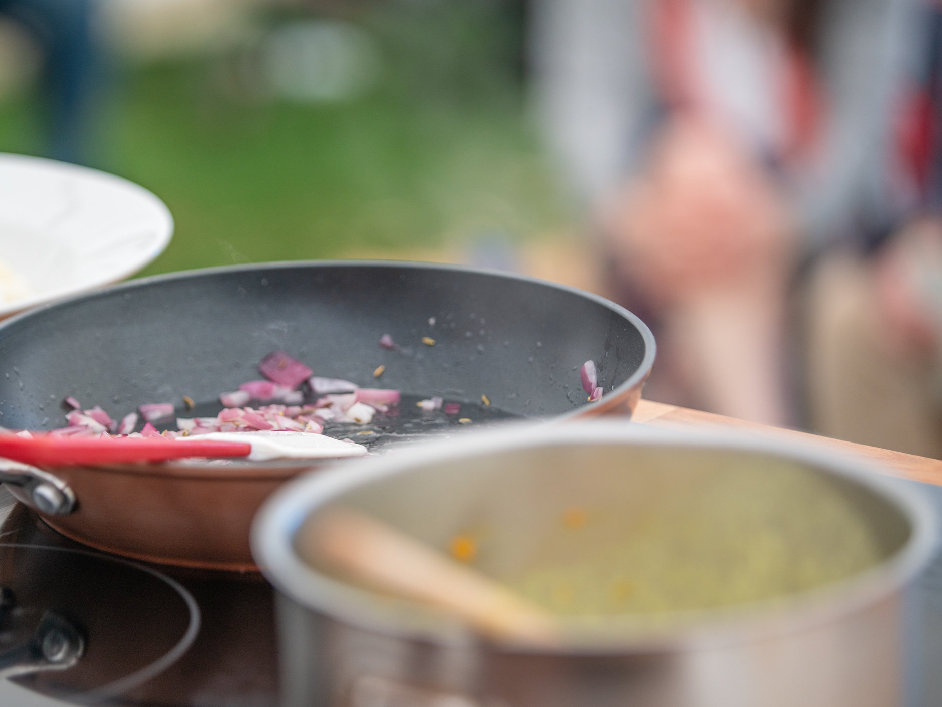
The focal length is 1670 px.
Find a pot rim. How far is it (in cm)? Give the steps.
Location: (603, 633)
Opposite edges: (251, 542), (935, 547)
Apparent span = √((935 − 251)² + (547 − 542)²) = 684 px
Real span ≈ 18.3 cm
Distance = focal length × real span ÷ apparent span = 1670 × 18.3 ÷ 684 = 44.7 cm
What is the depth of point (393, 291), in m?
0.860
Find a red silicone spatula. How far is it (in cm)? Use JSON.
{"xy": [167, 447], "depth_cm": 62.3}
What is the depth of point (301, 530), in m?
0.460
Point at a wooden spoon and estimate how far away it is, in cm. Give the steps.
Location: (421, 577)
Opposite edges: (305, 523), (559, 642)
Apparent span = √((559 − 305)² + (642 − 523)²) = 280 px
Real span ≈ 7.8 cm
Distance = focal length × real span ÷ apparent span = 1670 × 7.8 ÷ 280 = 46.5 cm
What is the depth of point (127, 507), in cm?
62.8
